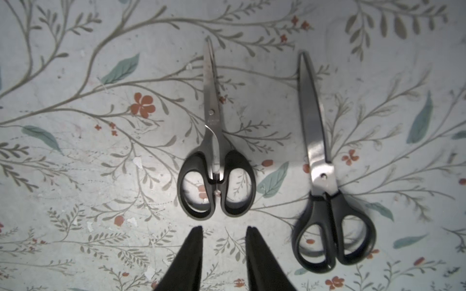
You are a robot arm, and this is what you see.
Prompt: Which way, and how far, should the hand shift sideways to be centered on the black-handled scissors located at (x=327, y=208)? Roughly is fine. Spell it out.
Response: Three inches right.

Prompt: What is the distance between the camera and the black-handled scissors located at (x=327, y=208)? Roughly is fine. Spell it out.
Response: Five inches.

